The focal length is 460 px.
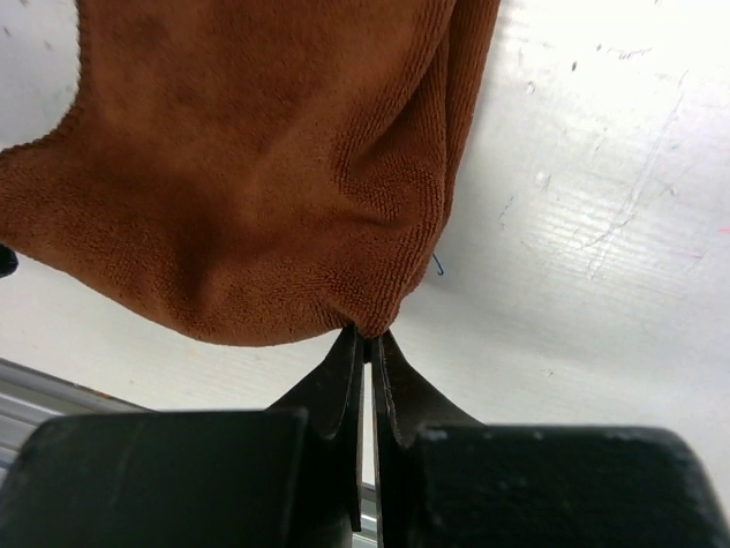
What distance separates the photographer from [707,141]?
5.54 inches

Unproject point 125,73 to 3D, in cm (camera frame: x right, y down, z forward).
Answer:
(-8.6, -7.2, 16.4)

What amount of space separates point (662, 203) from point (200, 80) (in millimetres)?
164

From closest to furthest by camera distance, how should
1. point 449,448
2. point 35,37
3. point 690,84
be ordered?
point 449,448 < point 690,84 < point 35,37

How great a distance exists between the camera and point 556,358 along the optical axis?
0.18 m

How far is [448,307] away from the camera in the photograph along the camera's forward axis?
184 mm

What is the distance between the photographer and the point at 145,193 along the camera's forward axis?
0.17 metres

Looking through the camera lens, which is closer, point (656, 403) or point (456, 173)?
point (456, 173)

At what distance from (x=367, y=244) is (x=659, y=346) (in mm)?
121

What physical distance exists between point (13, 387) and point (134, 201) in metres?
0.19

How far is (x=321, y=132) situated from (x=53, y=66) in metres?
0.12

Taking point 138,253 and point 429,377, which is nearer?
point 138,253

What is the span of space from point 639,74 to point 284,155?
11.6 cm

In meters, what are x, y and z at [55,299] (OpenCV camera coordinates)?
(-0.159, 0.013, 0.234)

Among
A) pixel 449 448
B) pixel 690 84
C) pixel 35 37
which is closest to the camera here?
pixel 449 448

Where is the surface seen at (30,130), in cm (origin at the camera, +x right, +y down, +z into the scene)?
(-14.4, -6.2, 19.7)

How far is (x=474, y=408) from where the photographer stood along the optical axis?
0.20 m

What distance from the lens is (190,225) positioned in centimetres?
16.8

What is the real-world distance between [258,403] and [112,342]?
8.4 cm

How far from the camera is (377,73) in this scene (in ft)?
0.44

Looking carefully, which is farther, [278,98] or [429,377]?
[429,377]

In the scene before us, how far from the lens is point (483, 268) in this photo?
0.572 ft

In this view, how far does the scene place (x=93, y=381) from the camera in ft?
0.83
